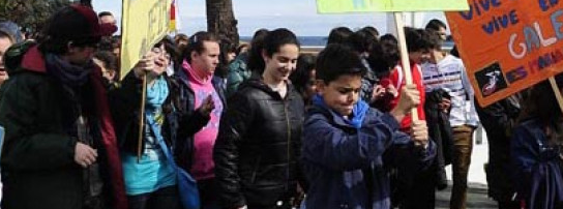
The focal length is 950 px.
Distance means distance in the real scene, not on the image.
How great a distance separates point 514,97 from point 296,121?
173cm

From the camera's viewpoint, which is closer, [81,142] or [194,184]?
[81,142]

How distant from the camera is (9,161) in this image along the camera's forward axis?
162 inches

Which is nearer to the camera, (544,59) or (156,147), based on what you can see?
(544,59)

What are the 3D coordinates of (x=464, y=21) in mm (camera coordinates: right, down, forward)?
(896, -409, 4703)

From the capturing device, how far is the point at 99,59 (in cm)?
559

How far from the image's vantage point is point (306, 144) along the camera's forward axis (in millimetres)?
4644

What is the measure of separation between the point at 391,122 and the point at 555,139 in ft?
2.94

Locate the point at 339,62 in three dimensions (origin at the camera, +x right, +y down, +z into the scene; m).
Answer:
(0.28, -0.20, 4.59)

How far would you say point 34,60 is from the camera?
13.8ft

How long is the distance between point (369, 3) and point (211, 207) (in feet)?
7.06

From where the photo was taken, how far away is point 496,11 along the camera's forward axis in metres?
4.63

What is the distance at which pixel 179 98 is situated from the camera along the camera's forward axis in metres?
5.95

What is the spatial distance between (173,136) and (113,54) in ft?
2.15

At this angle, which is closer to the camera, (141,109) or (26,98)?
(26,98)

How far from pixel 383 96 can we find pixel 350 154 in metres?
0.64

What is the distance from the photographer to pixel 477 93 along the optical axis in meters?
4.61

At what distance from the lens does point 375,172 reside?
4.66 metres

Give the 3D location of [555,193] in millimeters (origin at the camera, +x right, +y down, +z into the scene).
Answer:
(1345, 440, 4718)

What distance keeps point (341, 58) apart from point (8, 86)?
1.54m

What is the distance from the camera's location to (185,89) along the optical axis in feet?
19.7
